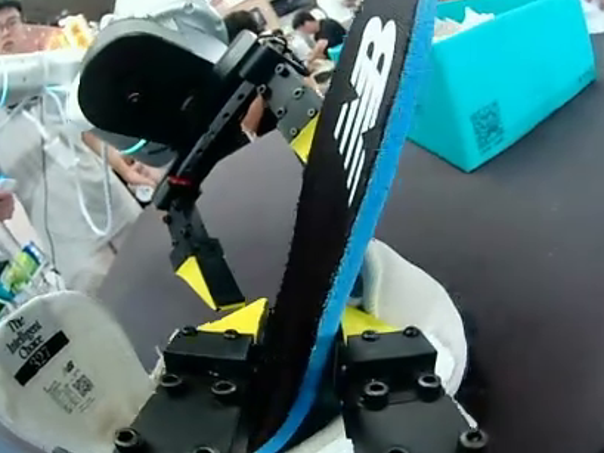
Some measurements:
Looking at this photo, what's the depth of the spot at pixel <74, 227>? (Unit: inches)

30.8 in

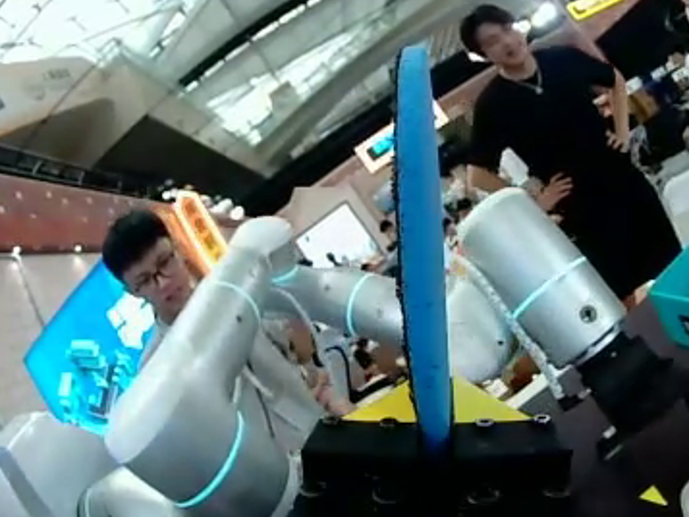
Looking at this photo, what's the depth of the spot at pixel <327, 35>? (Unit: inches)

234.2 in

